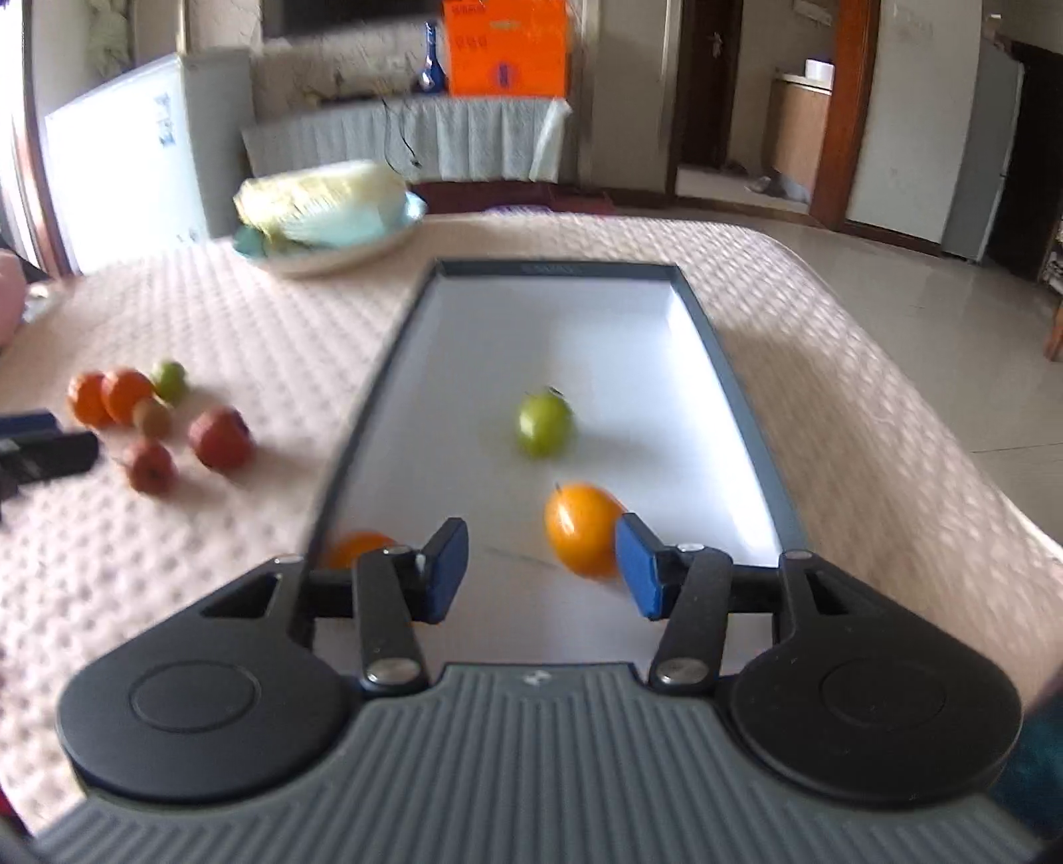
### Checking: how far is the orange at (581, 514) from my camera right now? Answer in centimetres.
17.1

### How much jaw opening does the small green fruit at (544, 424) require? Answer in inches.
1.1

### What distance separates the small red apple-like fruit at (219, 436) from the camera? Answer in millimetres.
214

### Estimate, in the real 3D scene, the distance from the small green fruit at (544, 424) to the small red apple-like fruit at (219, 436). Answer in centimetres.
16.6

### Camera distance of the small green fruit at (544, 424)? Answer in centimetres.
22.6

